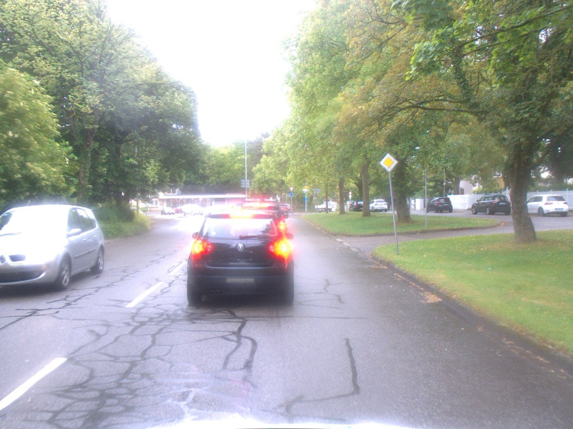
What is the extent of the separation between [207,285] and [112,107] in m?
22.9

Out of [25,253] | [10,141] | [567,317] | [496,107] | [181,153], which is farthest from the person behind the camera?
[181,153]

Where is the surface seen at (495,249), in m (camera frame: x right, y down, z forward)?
(6.30, 1.01, 17.52)

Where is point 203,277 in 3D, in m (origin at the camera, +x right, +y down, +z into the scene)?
(-1.25, 0.90, 8.71)

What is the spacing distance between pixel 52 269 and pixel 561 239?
47.9ft

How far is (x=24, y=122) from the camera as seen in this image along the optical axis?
17280 mm

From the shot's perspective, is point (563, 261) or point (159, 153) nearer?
point (563, 261)

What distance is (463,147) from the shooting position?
1102 inches

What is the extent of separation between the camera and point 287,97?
49652mm

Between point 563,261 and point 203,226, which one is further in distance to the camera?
point 563,261

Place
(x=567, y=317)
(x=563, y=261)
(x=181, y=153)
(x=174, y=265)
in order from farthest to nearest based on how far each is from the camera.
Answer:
1. (x=181, y=153)
2. (x=174, y=265)
3. (x=563, y=261)
4. (x=567, y=317)

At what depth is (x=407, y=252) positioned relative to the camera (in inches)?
705

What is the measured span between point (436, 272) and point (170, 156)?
25.1 metres

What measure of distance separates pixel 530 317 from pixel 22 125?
14.9 metres

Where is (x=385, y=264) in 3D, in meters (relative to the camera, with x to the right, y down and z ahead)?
(2.73, 1.30, 15.90)

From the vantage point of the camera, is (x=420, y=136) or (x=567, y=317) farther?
(x=420, y=136)

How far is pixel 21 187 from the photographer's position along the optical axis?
16937 mm

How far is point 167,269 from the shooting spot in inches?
583

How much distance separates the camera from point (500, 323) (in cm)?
765

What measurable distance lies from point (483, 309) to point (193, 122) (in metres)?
29.4

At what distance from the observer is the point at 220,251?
28.7 ft

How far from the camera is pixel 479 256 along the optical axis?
15661 millimetres

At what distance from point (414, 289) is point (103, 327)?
6.34 m
